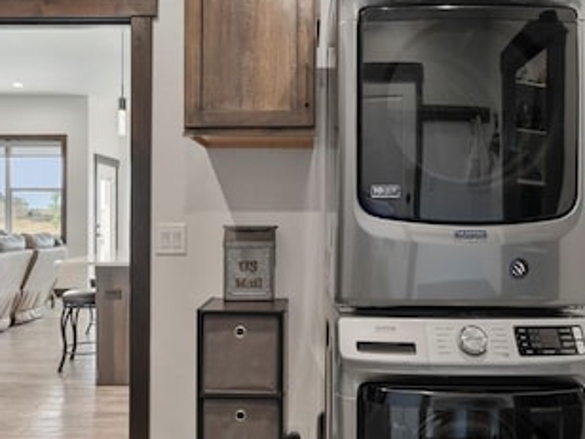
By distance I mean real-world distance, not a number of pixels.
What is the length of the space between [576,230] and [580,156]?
0.19 m

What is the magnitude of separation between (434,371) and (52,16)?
203 centimetres

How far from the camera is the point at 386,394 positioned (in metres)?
1.56

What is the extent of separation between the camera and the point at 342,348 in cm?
157

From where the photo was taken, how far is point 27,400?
413cm

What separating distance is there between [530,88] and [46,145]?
8.07 m

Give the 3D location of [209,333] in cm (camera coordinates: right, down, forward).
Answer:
(-28, 38, 210)

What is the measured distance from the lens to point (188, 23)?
6.72 feet

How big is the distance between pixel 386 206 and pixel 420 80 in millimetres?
334

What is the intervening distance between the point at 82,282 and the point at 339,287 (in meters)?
7.20

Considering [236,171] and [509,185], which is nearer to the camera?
[509,185]

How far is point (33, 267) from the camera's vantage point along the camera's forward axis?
692 centimetres

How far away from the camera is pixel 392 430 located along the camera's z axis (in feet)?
5.15

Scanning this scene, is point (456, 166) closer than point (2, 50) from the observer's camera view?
Yes

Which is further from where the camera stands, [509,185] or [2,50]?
[2,50]

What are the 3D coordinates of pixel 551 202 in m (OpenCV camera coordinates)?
(0.67, -0.04, 1.61)

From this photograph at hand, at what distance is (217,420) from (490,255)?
1077mm

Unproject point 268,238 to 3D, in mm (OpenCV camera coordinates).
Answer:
(-89, 71, 2369)

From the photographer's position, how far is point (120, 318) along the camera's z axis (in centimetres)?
462

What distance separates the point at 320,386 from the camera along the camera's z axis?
2499mm

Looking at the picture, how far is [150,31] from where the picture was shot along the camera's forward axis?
2509 millimetres

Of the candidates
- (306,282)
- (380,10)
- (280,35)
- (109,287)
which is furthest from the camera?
(109,287)

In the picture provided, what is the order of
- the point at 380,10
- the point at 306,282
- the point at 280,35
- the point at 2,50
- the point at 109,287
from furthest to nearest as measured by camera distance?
1. the point at 2,50
2. the point at 109,287
3. the point at 306,282
4. the point at 280,35
5. the point at 380,10
